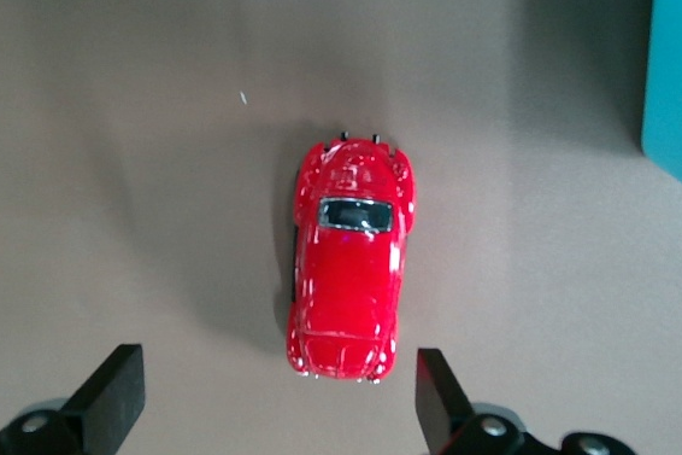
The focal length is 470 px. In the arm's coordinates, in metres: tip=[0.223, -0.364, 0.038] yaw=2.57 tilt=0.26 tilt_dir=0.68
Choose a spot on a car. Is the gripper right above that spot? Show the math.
Car: at (356, 191)
Where the gripper would land: (291, 321)
Gap right in the image ≈ 0.024 m
Gap up in the image ≈ 0.055 m
Image right, in the arm's axes = (cos(yaw), sin(yaw)) = (cos(2.57), sin(2.57)) = (-0.841, 0.541)
Image up, in the arm's axes = (-sin(yaw), cos(yaw)) = (-0.541, -0.841)
Move = gap right * image right + gap up * image up = 0.024 * (-0.841, 0.541) + 0.055 * (-0.541, -0.841) = (-0.050, -0.033) m
Goal = tip + move = (0.223, -0.364) + (-0.050, -0.033) = (0.173, -0.397) m
Length of the move = sqrt((-0.050)^2 + (-0.033)^2) = 0.060 m
Lined up (within 0.02 m)? 0.060 >= 0.02, so no
